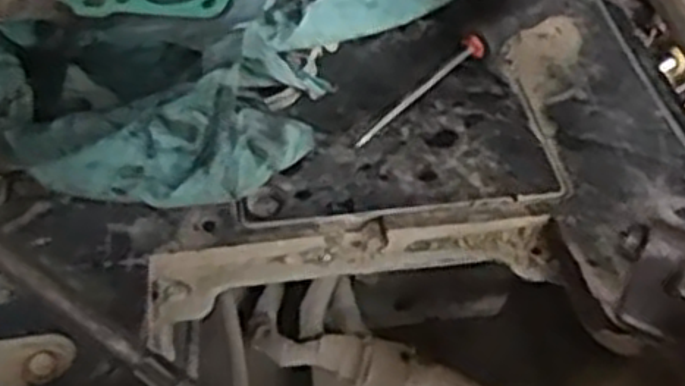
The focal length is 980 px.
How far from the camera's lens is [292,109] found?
52.0cm

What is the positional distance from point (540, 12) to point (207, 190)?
0.224 meters

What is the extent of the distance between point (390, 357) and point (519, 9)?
21.1 cm

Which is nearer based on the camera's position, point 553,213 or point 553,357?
point 553,213

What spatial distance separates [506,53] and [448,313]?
154mm

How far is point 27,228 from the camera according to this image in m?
0.466

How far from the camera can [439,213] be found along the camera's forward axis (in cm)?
47.9

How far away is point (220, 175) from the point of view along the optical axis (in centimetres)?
47.1

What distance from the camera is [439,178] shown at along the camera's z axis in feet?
1.620

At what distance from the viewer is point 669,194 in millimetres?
489

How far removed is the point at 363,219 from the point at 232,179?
66mm

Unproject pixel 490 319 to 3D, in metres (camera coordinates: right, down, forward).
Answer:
(0.088, 0.075, 0.597)

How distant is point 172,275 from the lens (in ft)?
1.491

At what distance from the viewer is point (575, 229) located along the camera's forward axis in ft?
1.550

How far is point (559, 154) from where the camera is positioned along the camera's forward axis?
51.0 centimetres

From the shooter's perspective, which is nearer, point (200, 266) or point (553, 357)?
point (200, 266)

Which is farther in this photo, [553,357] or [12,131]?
[553,357]

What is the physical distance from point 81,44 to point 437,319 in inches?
10.12

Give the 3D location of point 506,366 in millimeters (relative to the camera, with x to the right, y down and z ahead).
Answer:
(96, 100, 583)

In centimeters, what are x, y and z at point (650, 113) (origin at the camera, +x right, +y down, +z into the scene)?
(16.6, -4.3, 53.2)

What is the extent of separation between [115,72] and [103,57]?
1.0 cm
